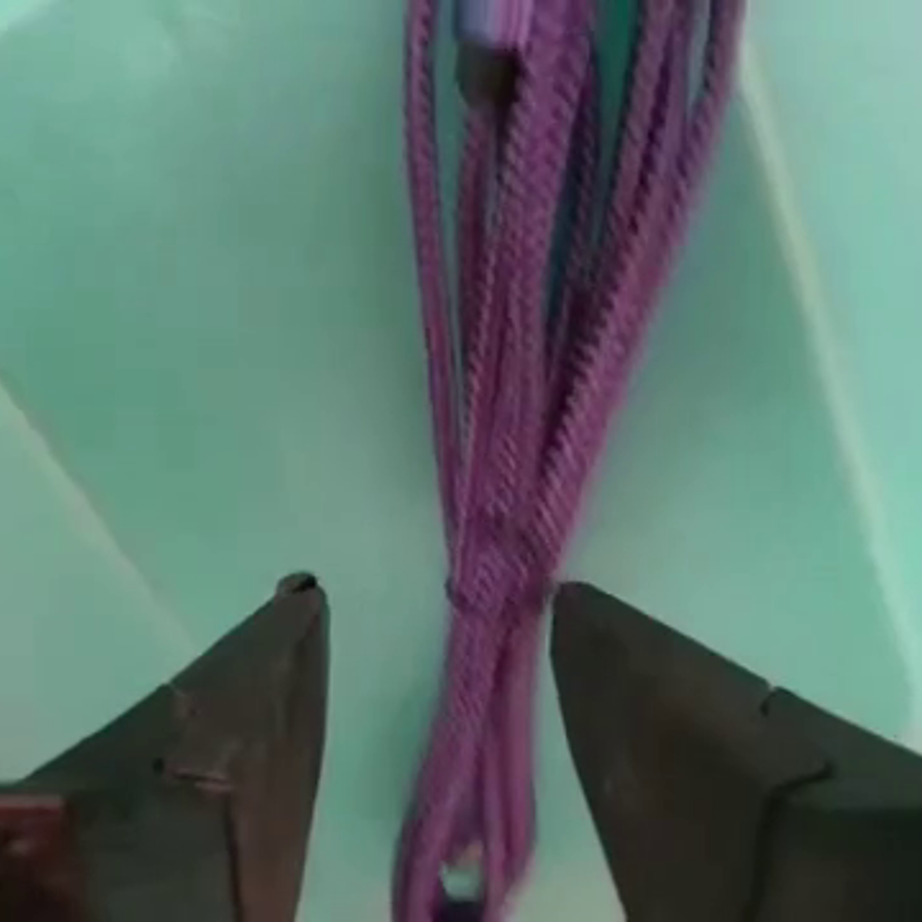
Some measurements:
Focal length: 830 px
Prompt: I'm the arm. In my wrist camera, how far is the bin at pixel (x=134, y=336) above or below where I'm pointing (cm)?
Response: Up 3.2 cm.

Prompt: Say whether the bin at pixel (x=134, y=336) is left of the gripper.
Response: Yep.

Prompt: Camera-to-bin at pixel (x=134, y=336) range (cm)?
Response: Approximately 12.2 cm.

